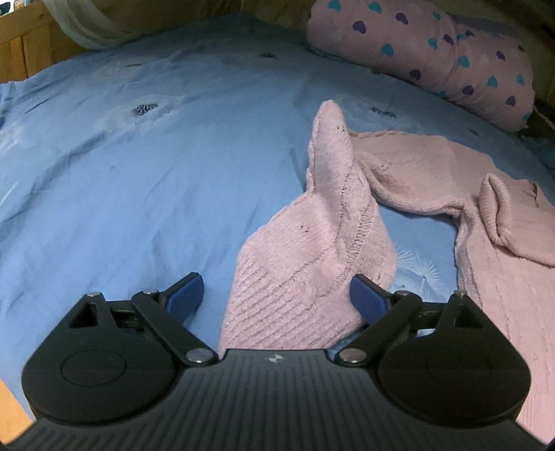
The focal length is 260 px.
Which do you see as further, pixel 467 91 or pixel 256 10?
pixel 256 10

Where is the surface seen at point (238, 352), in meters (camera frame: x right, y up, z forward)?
(-0.011, -0.036, 0.062)

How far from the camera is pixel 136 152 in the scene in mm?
230

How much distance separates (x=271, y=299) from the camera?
130 mm

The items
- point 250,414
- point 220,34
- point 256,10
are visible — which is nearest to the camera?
point 250,414

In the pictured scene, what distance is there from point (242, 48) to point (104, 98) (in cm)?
47.3

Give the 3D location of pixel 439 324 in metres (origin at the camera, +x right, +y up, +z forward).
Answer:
(0.054, -0.036, 0.070)

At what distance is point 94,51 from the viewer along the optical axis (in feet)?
1.621

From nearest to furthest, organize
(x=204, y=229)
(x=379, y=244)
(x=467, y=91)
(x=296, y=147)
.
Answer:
1. (x=379, y=244)
2. (x=204, y=229)
3. (x=296, y=147)
4. (x=467, y=91)

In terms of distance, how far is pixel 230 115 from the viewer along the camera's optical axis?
1.009ft

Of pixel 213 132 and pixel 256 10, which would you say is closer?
pixel 213 132

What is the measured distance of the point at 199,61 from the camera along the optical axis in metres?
0.479

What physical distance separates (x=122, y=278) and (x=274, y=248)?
9.9 cm

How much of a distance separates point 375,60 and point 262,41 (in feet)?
1.316

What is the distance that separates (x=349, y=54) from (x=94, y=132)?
754 mm

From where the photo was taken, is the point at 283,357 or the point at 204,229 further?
the point at 204,229

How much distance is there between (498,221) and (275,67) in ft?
1.703

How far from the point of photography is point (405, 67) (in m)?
0.639

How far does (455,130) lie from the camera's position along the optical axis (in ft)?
1.524

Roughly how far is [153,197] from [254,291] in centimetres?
12.0

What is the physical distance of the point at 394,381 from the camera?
47 millimetres

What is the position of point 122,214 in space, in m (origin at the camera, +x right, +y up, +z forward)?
(-0.121, 0.003, 0.175)

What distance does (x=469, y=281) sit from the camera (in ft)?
0.506
